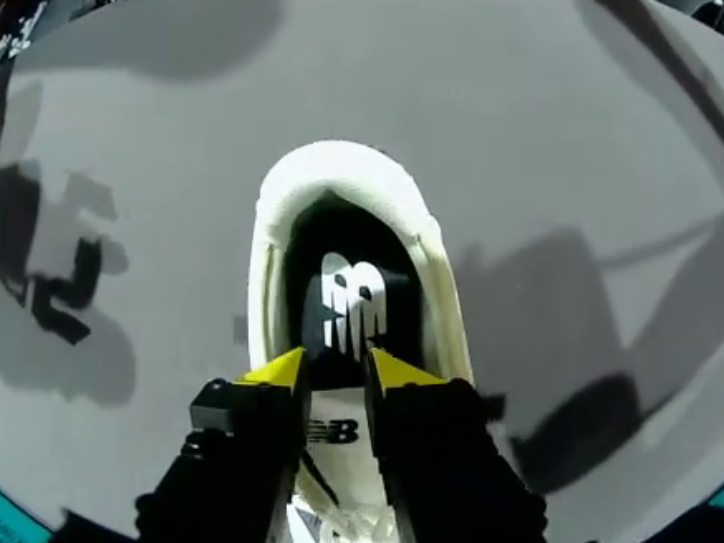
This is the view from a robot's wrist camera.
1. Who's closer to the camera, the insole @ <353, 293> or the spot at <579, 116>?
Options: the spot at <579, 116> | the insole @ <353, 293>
the insole @ <353, 293>
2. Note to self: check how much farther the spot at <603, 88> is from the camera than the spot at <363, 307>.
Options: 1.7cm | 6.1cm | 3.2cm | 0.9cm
6.1cm
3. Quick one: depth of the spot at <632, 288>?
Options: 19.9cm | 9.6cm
19.9cm
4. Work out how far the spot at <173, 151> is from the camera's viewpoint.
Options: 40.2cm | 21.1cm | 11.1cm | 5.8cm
21.1cm
